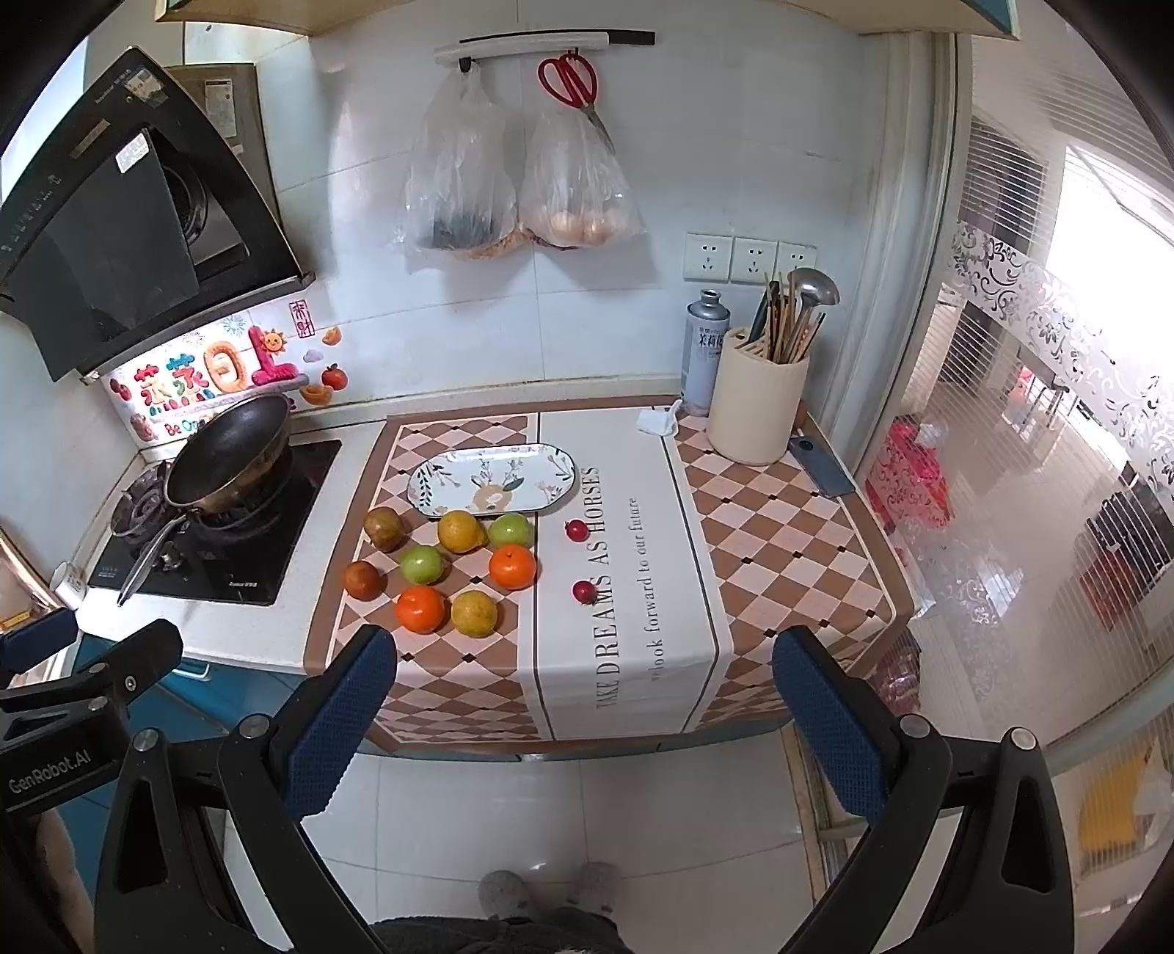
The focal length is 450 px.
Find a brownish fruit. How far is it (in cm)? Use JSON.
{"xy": [360, 577], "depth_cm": 56.6}
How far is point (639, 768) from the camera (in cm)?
108.2
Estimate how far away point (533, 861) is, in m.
0.897
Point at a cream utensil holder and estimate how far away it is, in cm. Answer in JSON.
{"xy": [756, 395], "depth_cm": 66.6}
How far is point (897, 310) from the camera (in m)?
0.620
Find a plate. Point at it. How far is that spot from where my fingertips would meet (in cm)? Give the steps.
Where the fingertips would meet: pixel (587, 623), depth ≈ 12.9 cm
Plate: pixel (519, 478), depth ≈ 74.7 cm
Forward = object depth − fingertip depth = 74.7 − 12.9 = 61.8 cm
Right of the fingertips ≈ -10.7 cm
Down from the fingertips ≈ -6.9 cm
Total distance = √(forward² + right² + down²) = √(61.8² + (-10.7)² + (-6.9)²) = 63.1 cm
